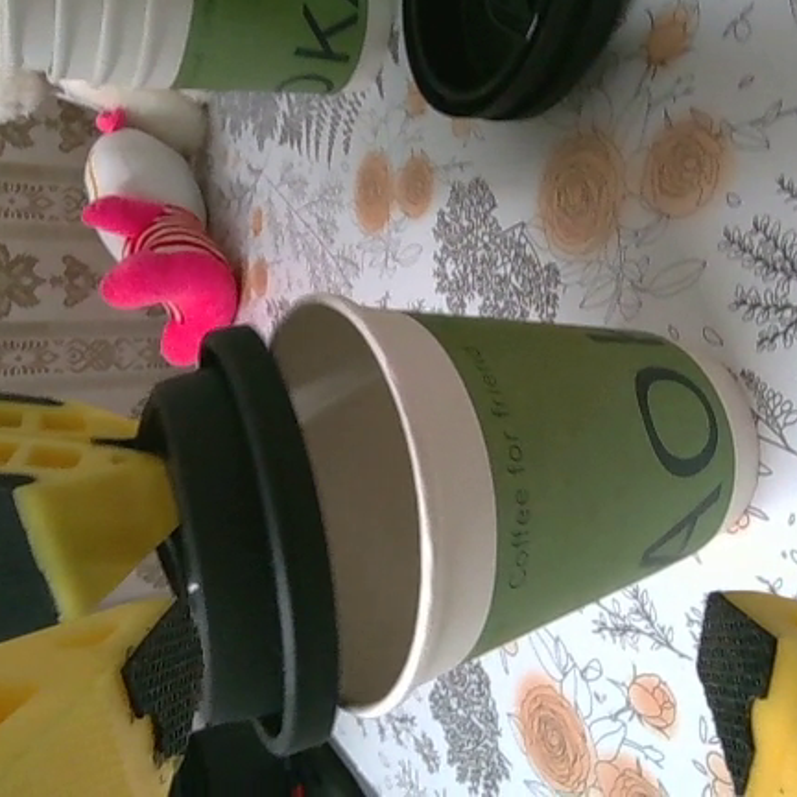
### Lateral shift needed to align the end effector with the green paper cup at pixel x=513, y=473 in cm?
Right by 1.2cm.

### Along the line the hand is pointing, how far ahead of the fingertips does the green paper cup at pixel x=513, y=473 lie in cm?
About 4.0cm.

